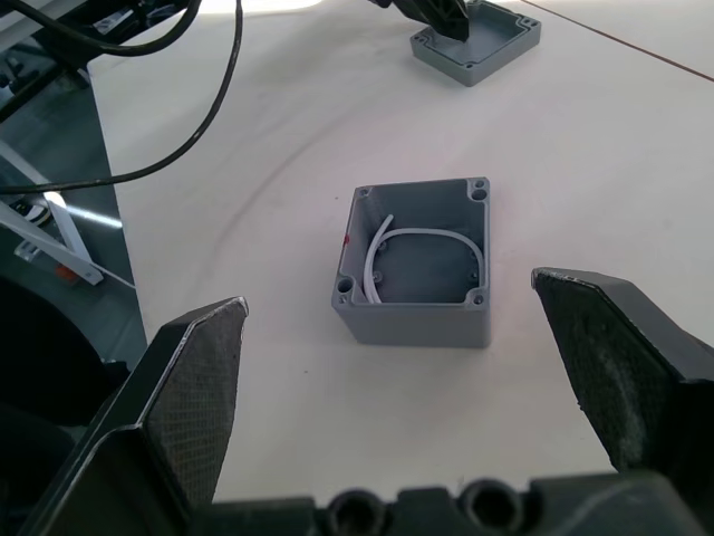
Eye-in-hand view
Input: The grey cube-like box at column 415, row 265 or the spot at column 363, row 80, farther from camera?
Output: The spot at column 363, row 80.
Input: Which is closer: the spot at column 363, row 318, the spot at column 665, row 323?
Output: The spot at column 665, row 323.
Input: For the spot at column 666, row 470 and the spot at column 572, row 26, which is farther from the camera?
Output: The spot at column 572, row 26.
